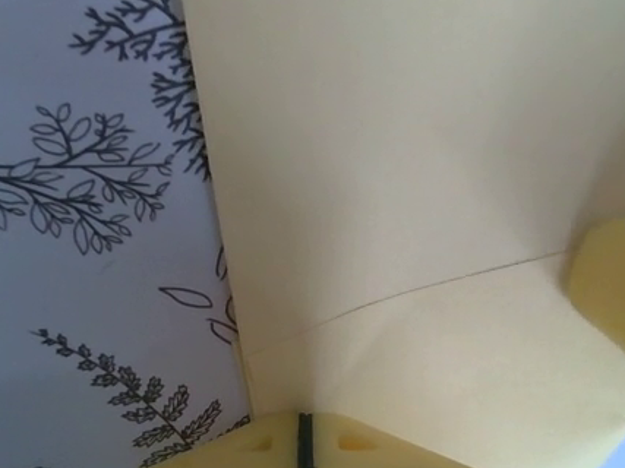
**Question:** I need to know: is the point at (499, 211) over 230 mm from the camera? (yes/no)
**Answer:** No

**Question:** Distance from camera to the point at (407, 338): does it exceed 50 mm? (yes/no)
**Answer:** Yes

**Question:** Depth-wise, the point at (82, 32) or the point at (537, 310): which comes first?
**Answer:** The point at (82, 32)

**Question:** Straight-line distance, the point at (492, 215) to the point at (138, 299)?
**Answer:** 56 mm

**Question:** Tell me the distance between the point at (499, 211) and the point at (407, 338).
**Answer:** 26 mm

